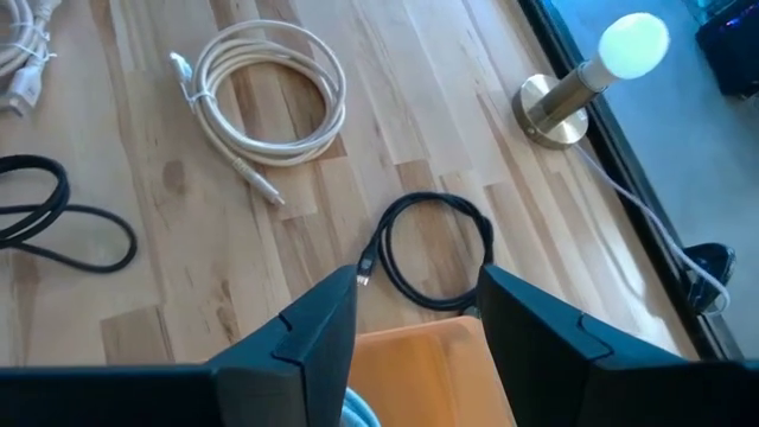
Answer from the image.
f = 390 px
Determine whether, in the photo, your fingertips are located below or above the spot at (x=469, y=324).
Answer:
The fingertips appear above the spot at (x=469, y=324) in the photo.
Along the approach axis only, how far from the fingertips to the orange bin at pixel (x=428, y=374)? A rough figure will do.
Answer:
Still 17 cm.
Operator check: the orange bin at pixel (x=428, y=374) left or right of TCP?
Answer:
I'm going with right.
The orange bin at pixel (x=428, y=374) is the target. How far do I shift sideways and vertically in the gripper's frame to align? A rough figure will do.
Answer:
Shift 2 cm to the right and 19 cm down.
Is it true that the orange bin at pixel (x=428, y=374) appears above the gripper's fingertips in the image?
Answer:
No.
